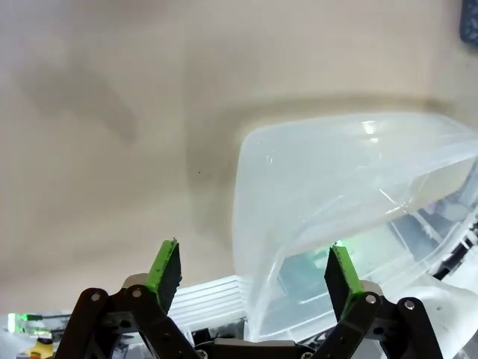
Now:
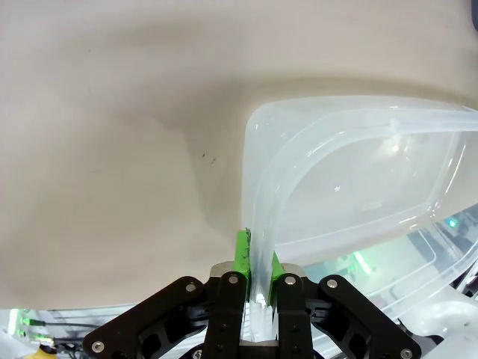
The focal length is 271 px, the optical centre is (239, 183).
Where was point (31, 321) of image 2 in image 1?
[29, 316]
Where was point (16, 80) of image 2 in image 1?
[12, 111]
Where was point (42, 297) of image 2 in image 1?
[48, 301]
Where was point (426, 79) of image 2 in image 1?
[408, 90]
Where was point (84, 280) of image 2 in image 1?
[88, 284]
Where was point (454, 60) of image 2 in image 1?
[437, 70]
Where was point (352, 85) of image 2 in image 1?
[338, 102]
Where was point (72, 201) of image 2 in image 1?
[76, 219]
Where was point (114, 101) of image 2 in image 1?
[115, 129]
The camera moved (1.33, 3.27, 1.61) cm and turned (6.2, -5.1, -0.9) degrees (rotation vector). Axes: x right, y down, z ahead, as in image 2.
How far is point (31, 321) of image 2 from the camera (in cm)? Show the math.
Match in image 1: (29, 316)
Lens distortion: too large to triangulate
Estimated depth ≈ 37.0 cm
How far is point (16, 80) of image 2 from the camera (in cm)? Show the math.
Match in image 1: (12, 111)
Lens distortion: too large to triangulate
Estimated depth ≈ 12.0 cm
